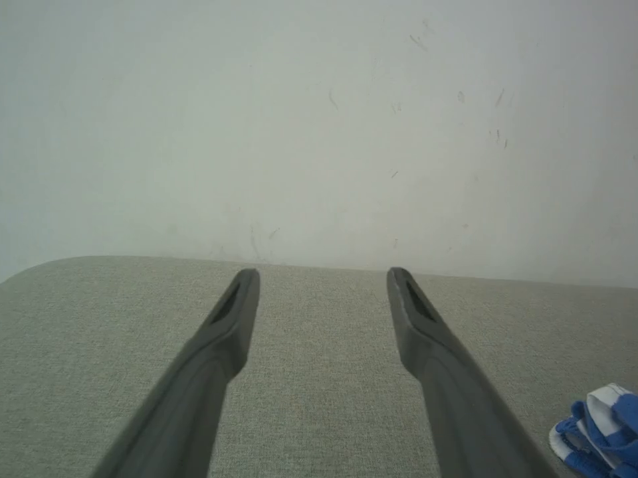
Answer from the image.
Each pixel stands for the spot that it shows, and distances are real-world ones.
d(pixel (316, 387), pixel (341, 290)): 15.8 centimetres
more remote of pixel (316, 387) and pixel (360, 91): pixel (360, 91)
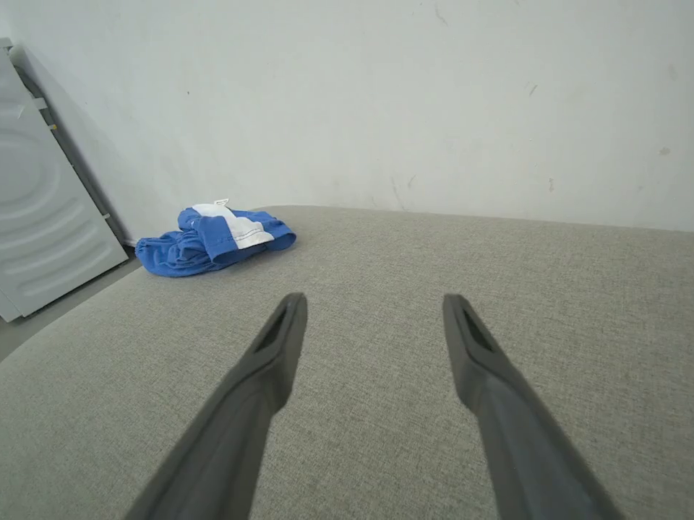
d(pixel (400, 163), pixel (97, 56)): 99.0 centimetres
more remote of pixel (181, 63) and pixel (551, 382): pixel (181, 63)
